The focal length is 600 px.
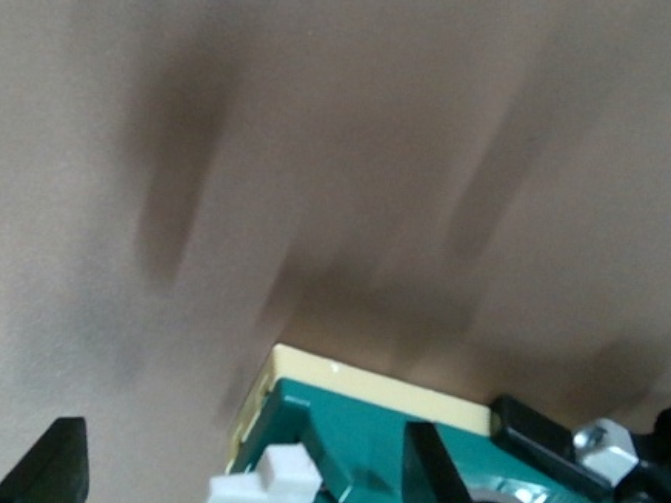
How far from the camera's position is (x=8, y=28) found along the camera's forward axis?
132 mm

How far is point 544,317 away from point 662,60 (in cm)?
8.1

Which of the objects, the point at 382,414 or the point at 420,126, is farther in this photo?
the point at 382,414

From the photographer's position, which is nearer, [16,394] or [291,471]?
[291,471]

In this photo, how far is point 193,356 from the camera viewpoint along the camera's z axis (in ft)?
0.602

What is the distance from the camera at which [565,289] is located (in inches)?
7.40

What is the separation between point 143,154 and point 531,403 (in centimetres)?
15.1

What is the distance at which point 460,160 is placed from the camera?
0.163 meters

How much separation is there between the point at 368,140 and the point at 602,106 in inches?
2.47

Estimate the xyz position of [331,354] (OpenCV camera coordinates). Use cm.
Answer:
(-0.2, 3.2, 18.9)

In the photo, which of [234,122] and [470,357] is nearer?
[234,122]

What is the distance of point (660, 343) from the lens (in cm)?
20.3

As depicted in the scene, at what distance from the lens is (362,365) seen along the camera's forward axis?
19.3 centimetres

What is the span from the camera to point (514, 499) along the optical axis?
0.187m

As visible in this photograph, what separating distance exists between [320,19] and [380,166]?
4.2 cm

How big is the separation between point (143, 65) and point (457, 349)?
0.416 ft

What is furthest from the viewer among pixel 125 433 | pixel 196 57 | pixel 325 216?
pixel 125 433

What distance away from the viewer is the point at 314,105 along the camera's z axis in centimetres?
15.1

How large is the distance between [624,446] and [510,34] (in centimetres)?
12.7

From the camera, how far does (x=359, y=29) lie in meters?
0.144

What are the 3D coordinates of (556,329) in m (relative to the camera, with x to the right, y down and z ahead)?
(0.070, 0.025, 0.195)

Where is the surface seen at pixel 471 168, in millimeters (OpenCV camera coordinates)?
(37, -23, 165)

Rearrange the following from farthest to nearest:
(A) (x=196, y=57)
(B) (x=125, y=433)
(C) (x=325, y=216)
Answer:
(B) (x=125, y=433) → (C) (x=325, y=216) → (A) (x=196, y=57)
